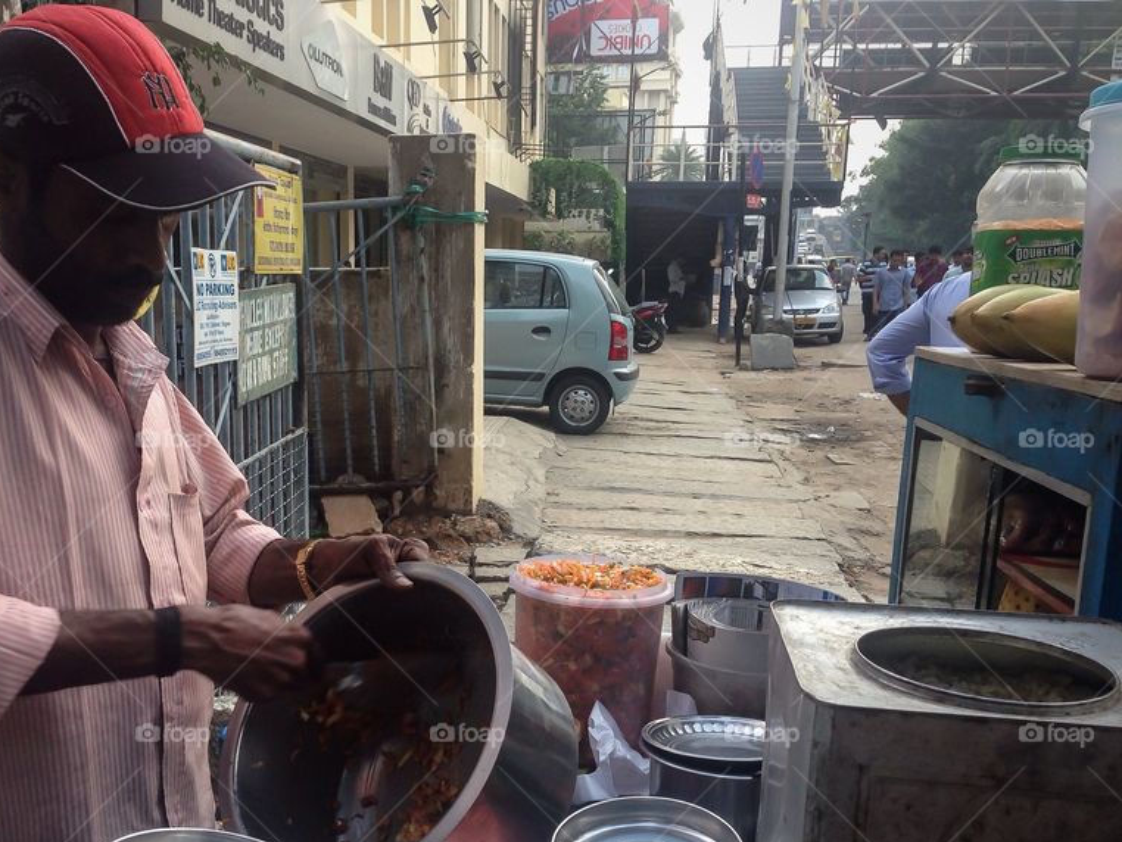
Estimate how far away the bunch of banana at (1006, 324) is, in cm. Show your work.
Endpoints: (950, 316), (1077, 327)
True size ≈ 28.0 cm
Apparent size = √((1077 − 950)² + (327 − 316)²) = 127 px
Focal length ≈ 1070 px
Depth = focal length × true size ÷ apparent size = 1070 × 28.0 ÷ 127 = 235.9 cm
